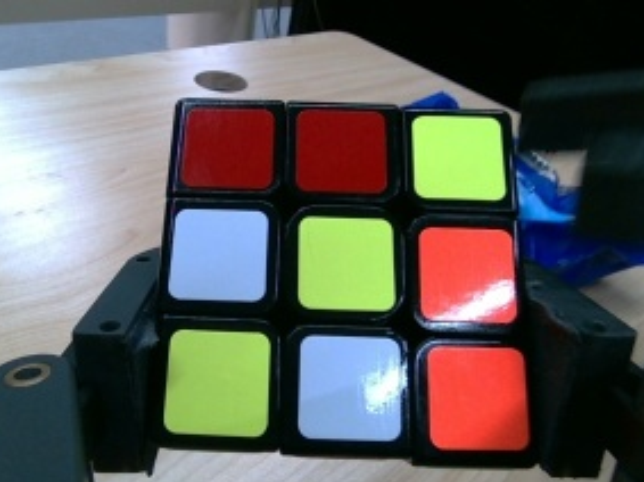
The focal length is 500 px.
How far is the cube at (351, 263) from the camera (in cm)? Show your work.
Real span ≈ 1.7 cm
Edges: (299, 263), (394, 263)
Apparent span = 394 - 299 = 95 px
Distance = focal length · real span / apparent span = 500 · 1.7 / 95 = 8.9 cm
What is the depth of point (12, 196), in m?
0.288
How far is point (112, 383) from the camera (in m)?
0.073
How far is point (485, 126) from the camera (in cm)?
9.4
